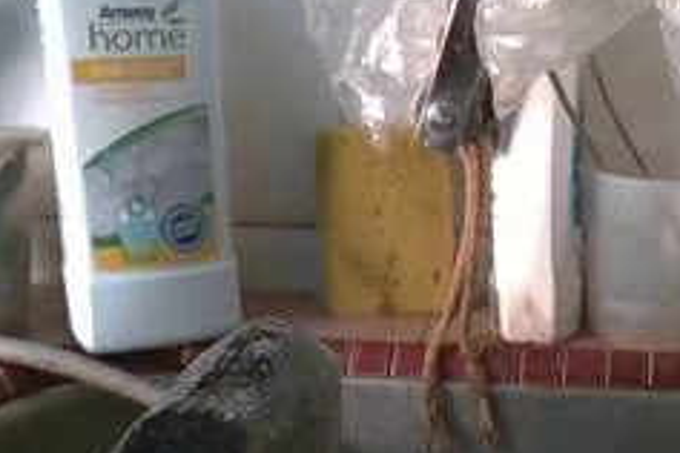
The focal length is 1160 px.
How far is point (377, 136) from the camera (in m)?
0.50
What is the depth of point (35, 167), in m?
0.52
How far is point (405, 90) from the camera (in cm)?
49.8
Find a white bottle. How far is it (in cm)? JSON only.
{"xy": [144, 104], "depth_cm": 49.6}
